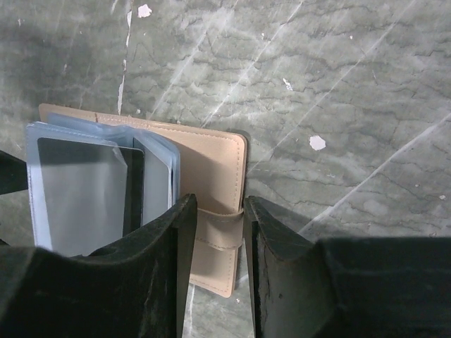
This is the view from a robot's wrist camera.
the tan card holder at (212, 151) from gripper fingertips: 1 in
